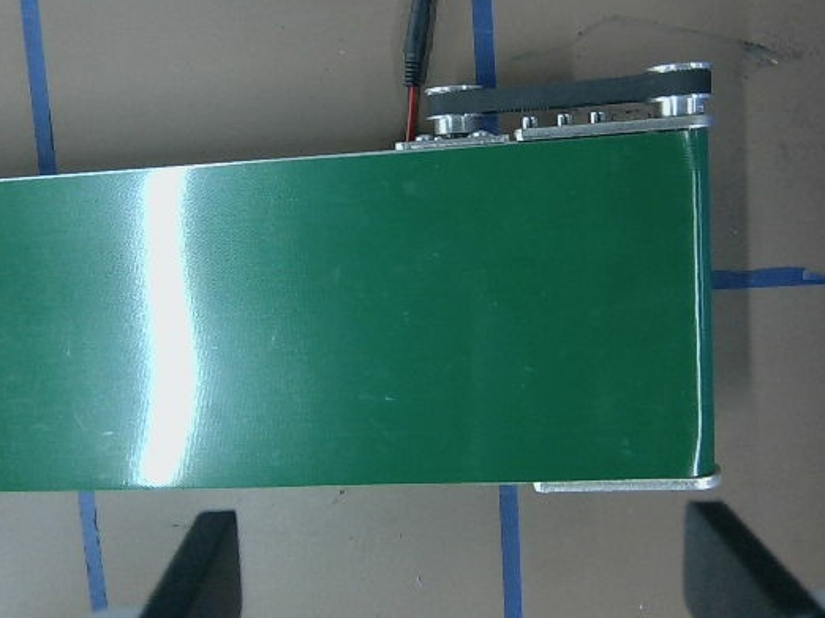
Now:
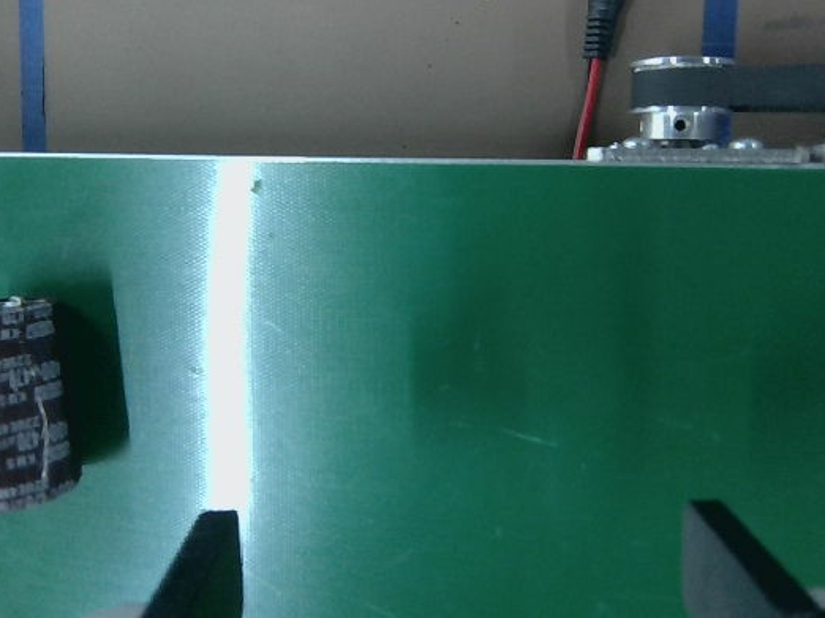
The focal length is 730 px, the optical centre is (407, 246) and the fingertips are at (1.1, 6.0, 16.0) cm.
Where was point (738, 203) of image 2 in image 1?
[478, 166]
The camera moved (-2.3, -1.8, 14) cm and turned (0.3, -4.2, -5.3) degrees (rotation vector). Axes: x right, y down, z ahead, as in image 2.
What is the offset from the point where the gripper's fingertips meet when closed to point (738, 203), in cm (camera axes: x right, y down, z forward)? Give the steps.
Match in image 1: (478, 166)
Lens distortion: small
With the camera's turn undone = (478, 166) rotated by (-0.3, 4.2, 5.3) degrees = (539, 179)
Shift in x = 539 - 738 = -199 px
Pixels from centre = 539 - 407 = 132 px
Depth = (focal length × move right - pixels from centre × move ahead) / shift = (730 × (-2.3) - 132 × 14) / (-199) = (-1679 - 1848) / (-199) = -3527 / (-199) = 17.7 cm
Right of the camera = (x - centre x) × depth / focal length = (738 - 407) × 17.7 / 730 = 8.0 cm
Down from the camera = (y - centre y) × depth / focal length = (203 - 246) × 17.7 / 730 = -1.0 cm
Offset = (right, down, depth) - fingertips = (8.0, -1.0, 17.7) - (1.1, 6.0, 16.0) = (6.9, -7.0, 1.7) cm
Between the fingers? no
